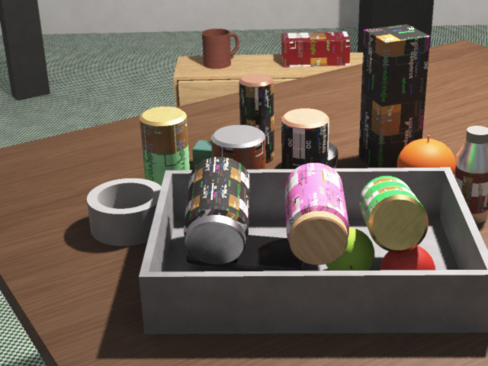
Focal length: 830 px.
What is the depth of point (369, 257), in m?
0.976
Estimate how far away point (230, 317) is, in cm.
90.7
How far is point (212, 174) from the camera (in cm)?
102.0
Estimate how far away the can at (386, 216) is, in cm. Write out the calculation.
Actual span ≈ 6.2 cm
Edge pixels: (366, 227), (418, 201)
Span in pixels = √((418 − 366)² + (227 − 201)²) = 58 px
Depth = focal length × actual span ÷ span in pixels = 830 × 6.2 ÷ 58 = 88.7 cm
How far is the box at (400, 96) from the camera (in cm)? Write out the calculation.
Actual span ≈ 9.4 cm
Edge pixels: (361, 95), (425, 97)
Span in pixels = √((425 − 361)² + (97 − 95)²) = 64 px
Depth = focal length × actual span ÷ span in pixels = 830 × 9.4 ÷ 64 = 121.9 cm
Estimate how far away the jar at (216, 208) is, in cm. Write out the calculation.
Actual span ≈ 13.5 cm
Edge pixels: (214, 264), (219, 157)
Span in pixels = √((219 − 214)² + (264 − 157)²) = 107 px
Depth = focal length × actual span ÷ span in pixels = 830 × 13.5 ÷ 107 = 104.7 cm
